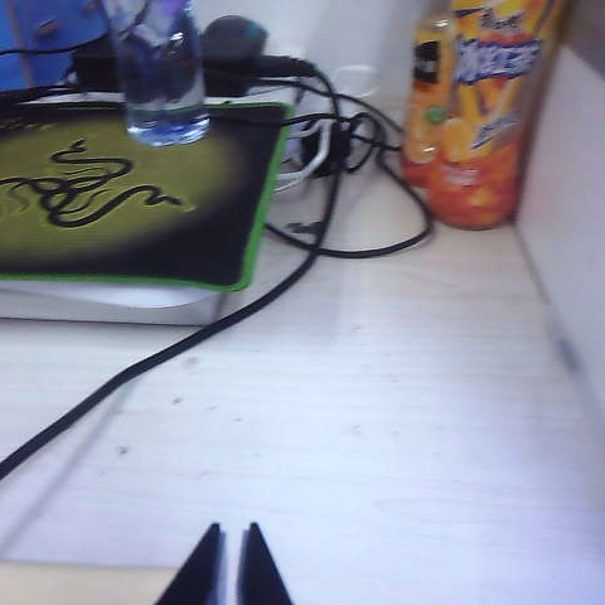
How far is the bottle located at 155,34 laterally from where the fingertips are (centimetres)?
left: 8.2
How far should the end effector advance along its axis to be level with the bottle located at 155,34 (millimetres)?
337
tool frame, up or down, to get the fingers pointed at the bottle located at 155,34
up
